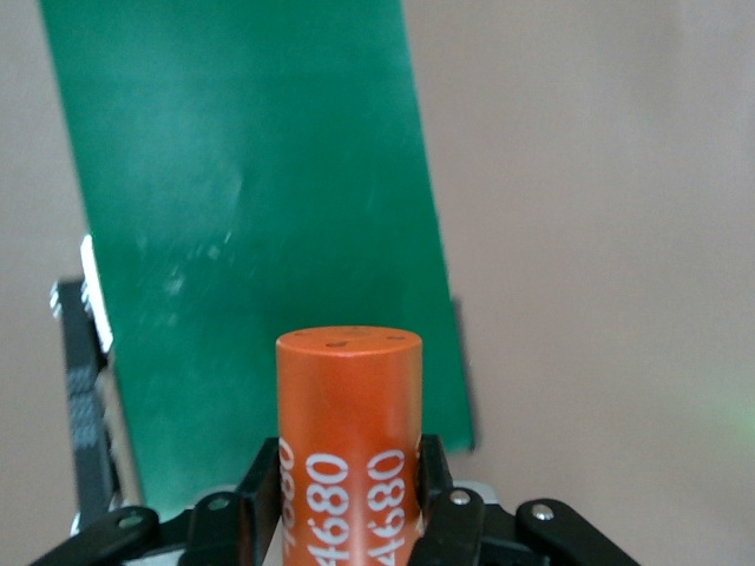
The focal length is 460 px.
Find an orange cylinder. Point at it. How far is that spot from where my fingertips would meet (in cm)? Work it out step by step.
Where the fingertips would meet: at (352, 460), depth ≈ 16.4 cm
Orange cylinder: at (349, 380), depth ≈ 12.4 cm
Forward = object depth - fingertip depth = 12.4 - 16.4 = -4.0 cm
Right of the fingertips ≈ 0.2 cm
Down from the fingertips ≈ -3.7 cm
Straight-line distance = sqrt(forward^2 + right^2 + down^2) = sqrt((-4.0)^2 + 0.2^2 + (-3.7)^2) = 5.5 cm
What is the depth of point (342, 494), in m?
0.125
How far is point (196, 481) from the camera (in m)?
0.195
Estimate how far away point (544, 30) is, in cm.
31.4
